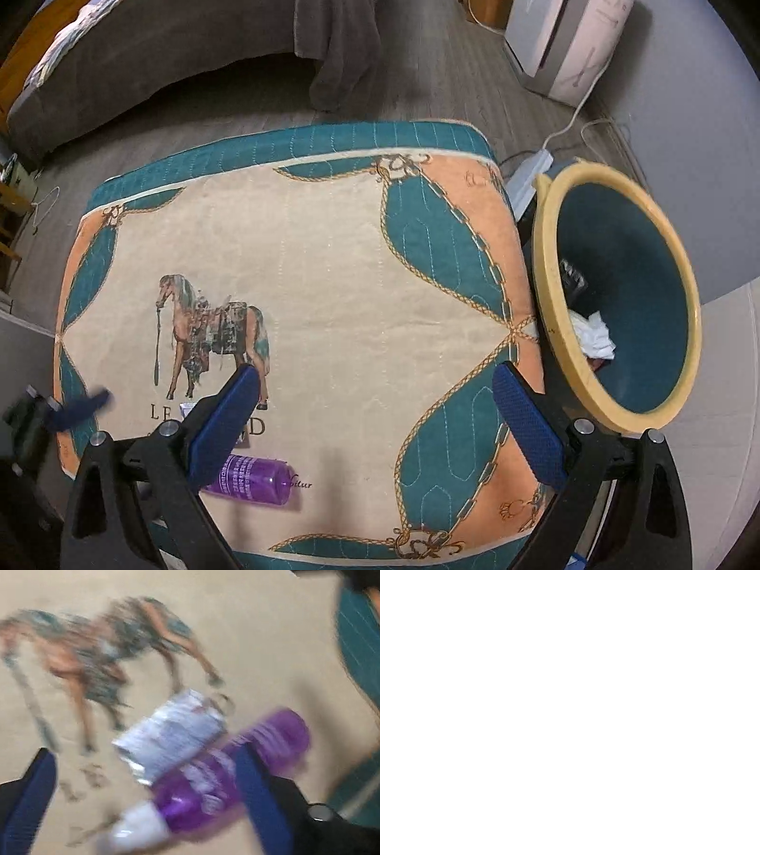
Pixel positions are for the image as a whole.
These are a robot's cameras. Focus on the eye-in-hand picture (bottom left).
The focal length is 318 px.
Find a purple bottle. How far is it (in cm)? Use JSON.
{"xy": [218, 774], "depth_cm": 14.4}
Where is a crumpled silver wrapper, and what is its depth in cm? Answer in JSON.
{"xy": [172, 733], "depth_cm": 17.1}
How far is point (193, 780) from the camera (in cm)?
14.3
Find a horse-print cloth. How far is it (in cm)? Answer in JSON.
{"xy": [23, 579], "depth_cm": 21.2}
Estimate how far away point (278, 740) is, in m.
0.153
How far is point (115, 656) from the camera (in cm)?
19.5
